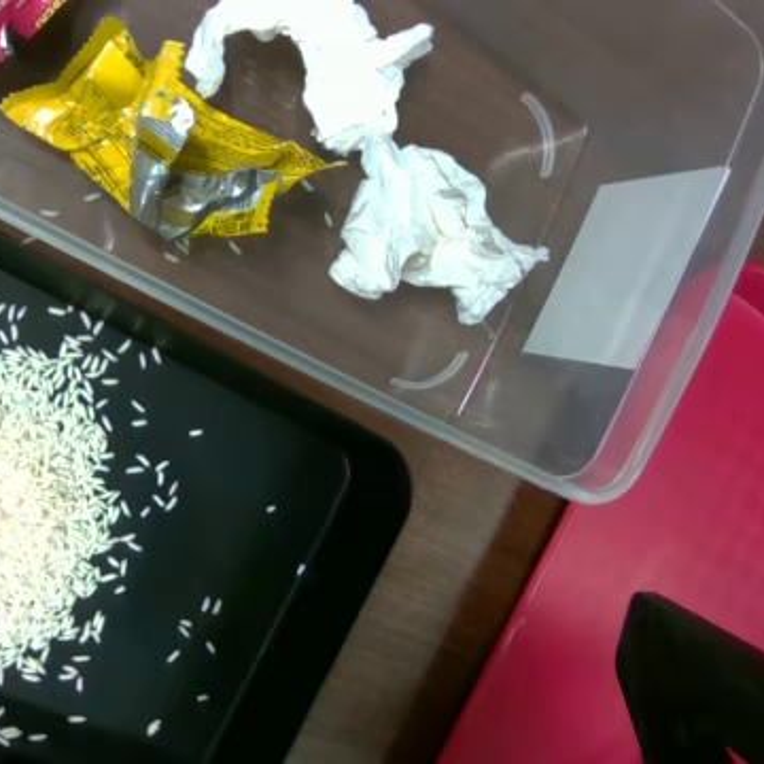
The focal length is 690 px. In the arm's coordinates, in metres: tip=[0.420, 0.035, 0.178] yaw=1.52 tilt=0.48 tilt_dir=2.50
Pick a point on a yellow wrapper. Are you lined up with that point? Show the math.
Yellow wrapper: pixel (105, 113)
Going straight down, the gripper lands at: (159, 442)
Offset right in the picture ~ -0.020 m
Offset up in the picture ~ 0.122 m
Picture right, in the arm's axes = (cos(yaw), sin(yaw)) = (cos(1.52), sin(1.52)) = (0.051, 0.999)
Picture up, in the arm's axes = (-sin(yaw), cos(yaw)) = (-0.999, 0.051)
Move = offset right * picture right + offset up * picture up = -0.020 * (0.051, 0.999) + 0.122 * (-0.999, 0.051) = (-0.123, -0.014) m
New position = tip + move = (0.420, 0.035) + (-0.123, -0.014) = (0.297, 0.021) m
Distance to move = sqrt((-0.123)**2 + (-0.014)**2) = 0.124 m
Lined up (within 0.02 m)? 0.124 >= 0.02, so no
